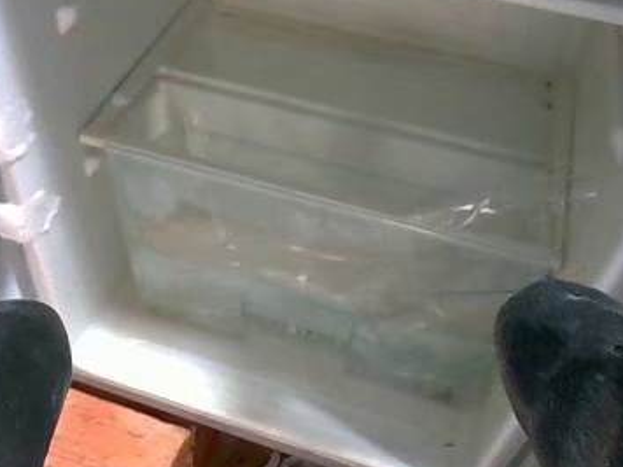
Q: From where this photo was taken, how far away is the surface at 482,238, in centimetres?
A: 51.6 cm.
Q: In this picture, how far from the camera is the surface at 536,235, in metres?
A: 0.518 m.
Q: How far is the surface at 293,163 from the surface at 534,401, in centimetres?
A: 58.5 cm.
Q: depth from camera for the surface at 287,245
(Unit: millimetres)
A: 590 mm.
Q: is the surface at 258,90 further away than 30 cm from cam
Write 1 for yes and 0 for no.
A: 1
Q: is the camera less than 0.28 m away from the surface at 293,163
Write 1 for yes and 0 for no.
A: 0
